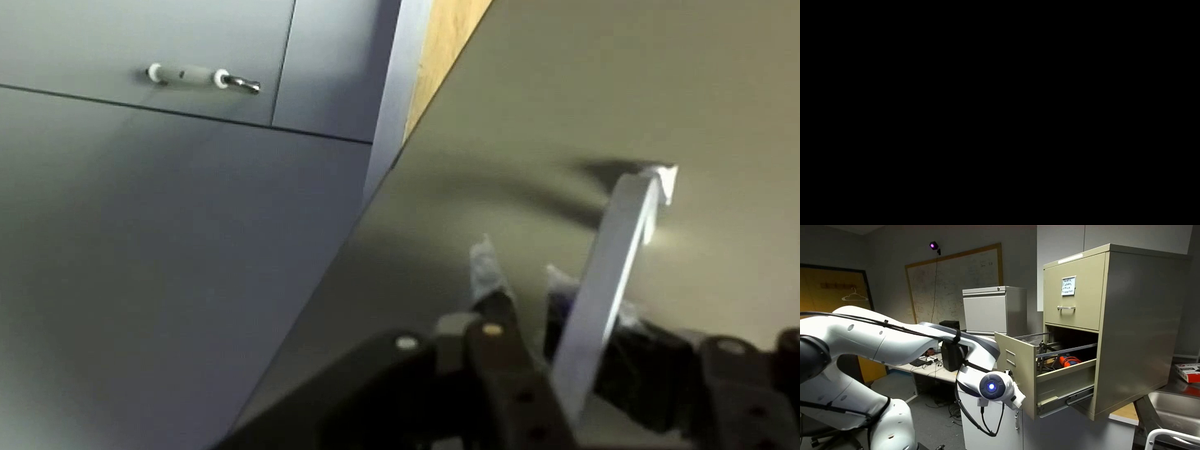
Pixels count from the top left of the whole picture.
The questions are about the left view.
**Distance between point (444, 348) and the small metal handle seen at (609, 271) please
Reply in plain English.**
Just about 48 millimetres.

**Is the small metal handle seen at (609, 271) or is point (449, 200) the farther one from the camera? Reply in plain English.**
Point (449, 200) is the more distant one.

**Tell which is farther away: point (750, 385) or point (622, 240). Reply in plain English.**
Point (622, 240) is further.

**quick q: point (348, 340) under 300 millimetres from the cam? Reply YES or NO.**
YES.

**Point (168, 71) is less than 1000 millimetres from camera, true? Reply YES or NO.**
YES.

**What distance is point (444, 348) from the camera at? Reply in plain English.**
It's 127 millimetres away.

